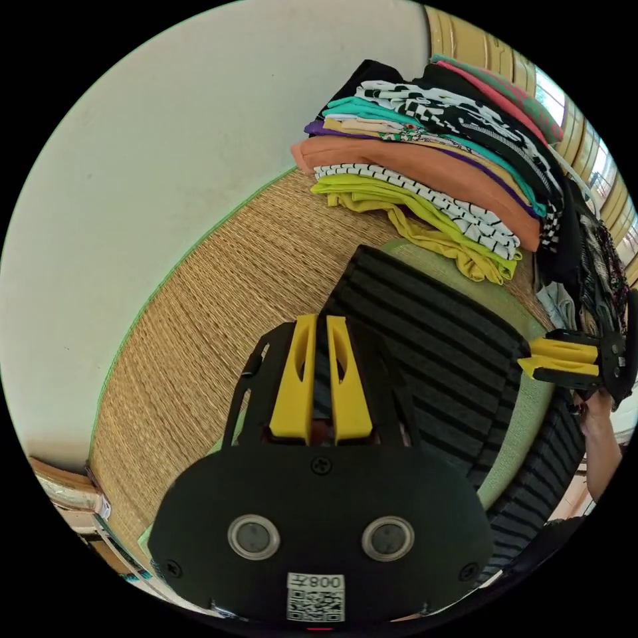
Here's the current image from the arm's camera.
[request] How far into the scene is the point at (242, 466), counting from the camera?
(a) 1.5 cm (b) 4.5 cm (c) 2.6 cm (d) 0.9 cm
[reply] (b)
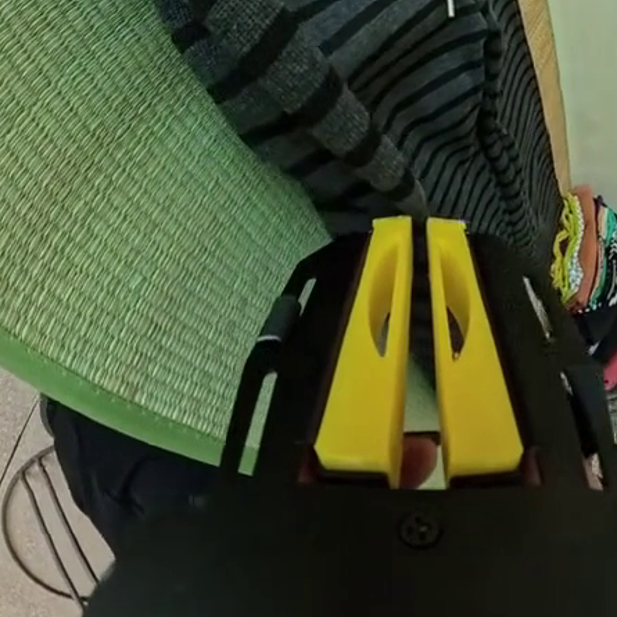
[request] How far into the scene is the point at (591, 158), counting from the camera?
(a) 48.2 cm (b) 92.7 cm
[reply] (b)
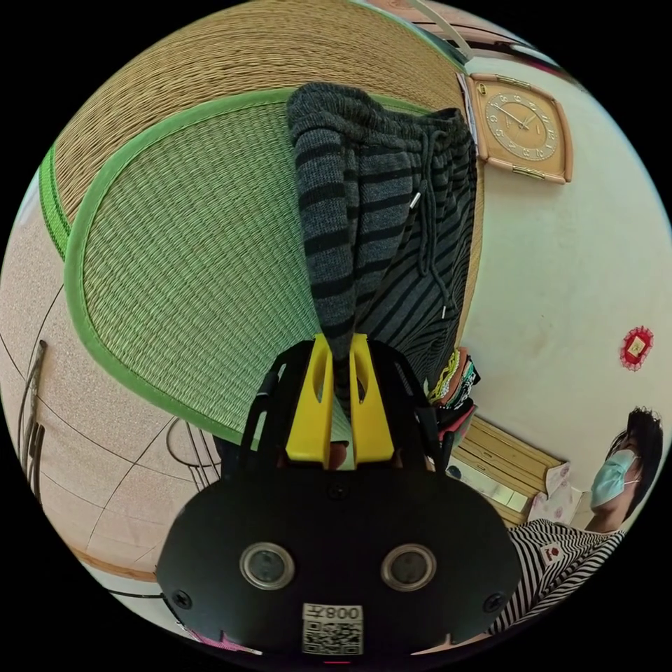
[request] How far into the scene is the point at (184, 390), counting from the camera?
(a) 65.1 cm (b) 14.5 cm (c) 30.8 cm (d) 137.9 cm
[reply] (b)
